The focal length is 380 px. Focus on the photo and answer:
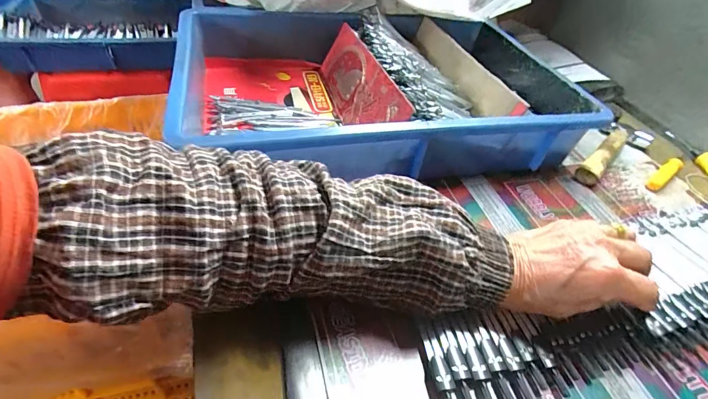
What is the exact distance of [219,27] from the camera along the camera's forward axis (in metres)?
0.499

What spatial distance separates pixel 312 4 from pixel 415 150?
0.903 ft

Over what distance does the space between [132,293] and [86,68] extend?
0.817 metres

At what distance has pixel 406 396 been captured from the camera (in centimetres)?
24.6

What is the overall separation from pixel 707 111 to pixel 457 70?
1.103 ft

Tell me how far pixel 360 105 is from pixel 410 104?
0.077 meters

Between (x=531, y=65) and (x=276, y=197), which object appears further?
(x=531, y=65)

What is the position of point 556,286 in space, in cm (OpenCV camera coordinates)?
(13.7, 5.9, 25.4)

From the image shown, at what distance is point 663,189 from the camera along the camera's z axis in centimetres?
43.2

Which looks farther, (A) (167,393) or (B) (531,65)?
(A) (167,393)

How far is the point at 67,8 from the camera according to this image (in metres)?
0.937

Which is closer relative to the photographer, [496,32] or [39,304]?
[39,304]

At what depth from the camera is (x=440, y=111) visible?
0.361 meters

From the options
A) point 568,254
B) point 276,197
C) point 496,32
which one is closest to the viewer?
point 276,197

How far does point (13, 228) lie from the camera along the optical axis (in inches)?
6.37

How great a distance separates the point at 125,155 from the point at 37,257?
62mm

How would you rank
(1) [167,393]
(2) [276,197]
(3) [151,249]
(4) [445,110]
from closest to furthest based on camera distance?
1. (3) [151,249]
2. (2) [276,197]
3. (4) [445,110]
4. (1) [167,393]

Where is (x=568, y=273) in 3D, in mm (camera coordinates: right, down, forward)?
(144, 50, 251)

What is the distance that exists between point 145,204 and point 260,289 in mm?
79

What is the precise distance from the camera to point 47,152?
0.181m

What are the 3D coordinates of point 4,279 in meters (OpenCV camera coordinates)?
(-0.151, 0.035, 0.163)

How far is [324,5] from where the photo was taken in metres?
0.498

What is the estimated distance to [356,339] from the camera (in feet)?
0.876
